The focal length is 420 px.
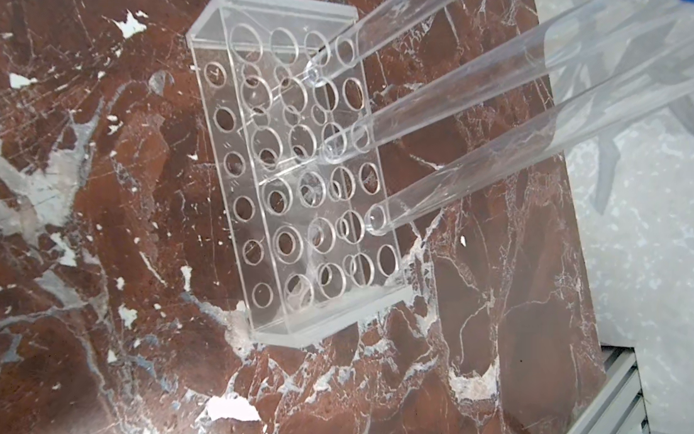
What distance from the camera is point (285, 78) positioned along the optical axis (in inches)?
8.55

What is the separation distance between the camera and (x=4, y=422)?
0.386ft

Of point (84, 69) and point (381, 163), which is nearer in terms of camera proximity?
point (84, 69)

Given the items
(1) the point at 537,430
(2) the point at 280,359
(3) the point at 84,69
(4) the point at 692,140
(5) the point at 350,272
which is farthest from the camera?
(4) the point at 692,140

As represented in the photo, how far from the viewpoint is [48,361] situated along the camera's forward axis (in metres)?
0.13

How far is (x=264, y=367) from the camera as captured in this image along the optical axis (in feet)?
0.62

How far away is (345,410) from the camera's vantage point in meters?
0.22

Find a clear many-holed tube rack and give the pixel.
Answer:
[303,183]

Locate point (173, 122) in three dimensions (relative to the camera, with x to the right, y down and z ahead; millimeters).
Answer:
(-75, -38, 175)

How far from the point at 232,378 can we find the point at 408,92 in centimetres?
20.6

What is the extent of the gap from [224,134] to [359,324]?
0.12m

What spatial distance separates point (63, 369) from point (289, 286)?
10.3cm

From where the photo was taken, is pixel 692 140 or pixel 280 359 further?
pixel 692 140

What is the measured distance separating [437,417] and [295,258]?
144 millimetres

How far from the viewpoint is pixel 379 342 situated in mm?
245

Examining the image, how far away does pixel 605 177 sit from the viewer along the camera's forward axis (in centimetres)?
51.3

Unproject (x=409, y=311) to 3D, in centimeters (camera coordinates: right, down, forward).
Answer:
(3.6, 5.5, 26.7)

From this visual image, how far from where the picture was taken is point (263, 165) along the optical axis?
0.20m
